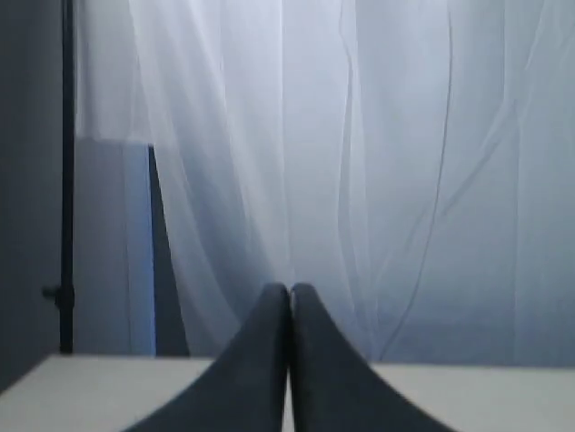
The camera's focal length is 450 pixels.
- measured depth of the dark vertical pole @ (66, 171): 31.0 in
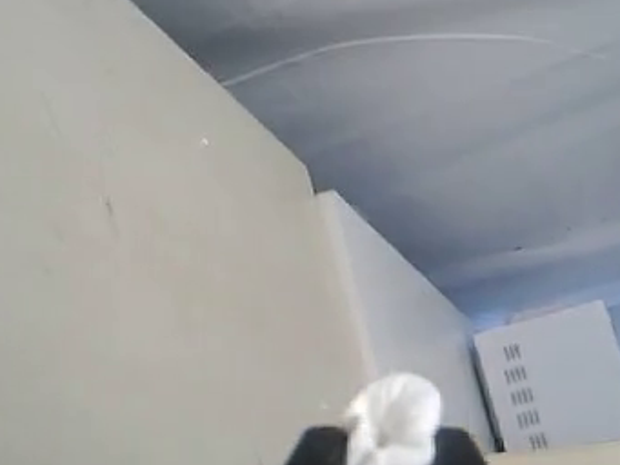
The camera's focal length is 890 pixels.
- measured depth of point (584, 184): 56.3 in
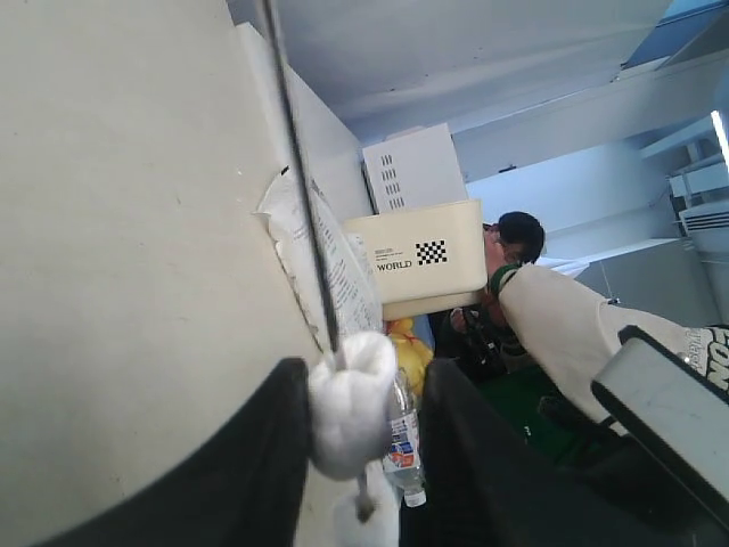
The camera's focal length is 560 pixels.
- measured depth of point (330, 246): 26.9 in
